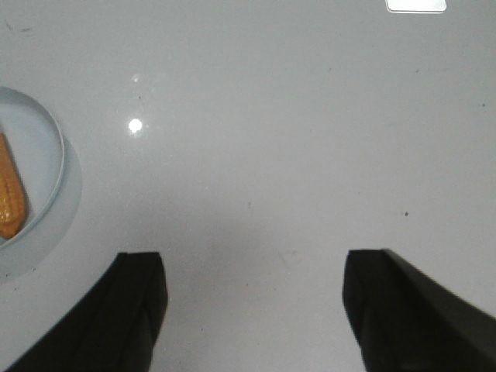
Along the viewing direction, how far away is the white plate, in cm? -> Somewhere near 39 cm.
